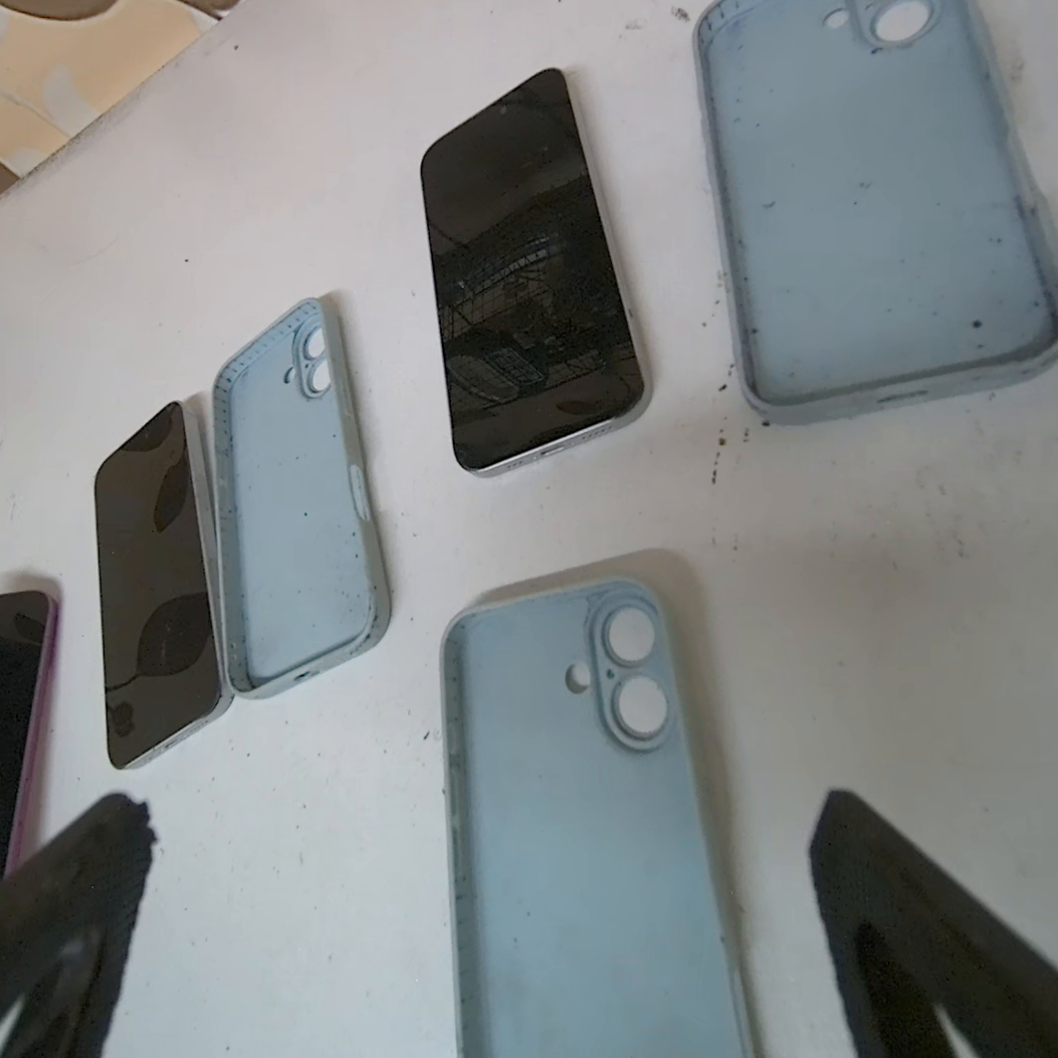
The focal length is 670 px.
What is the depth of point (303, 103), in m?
0.38
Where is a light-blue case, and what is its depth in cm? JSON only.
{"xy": [588, 926], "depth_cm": 17.3}
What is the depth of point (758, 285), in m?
0.20
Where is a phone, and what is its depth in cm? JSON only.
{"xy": [535, 332], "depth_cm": 23.3}
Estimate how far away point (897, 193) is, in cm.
18.7
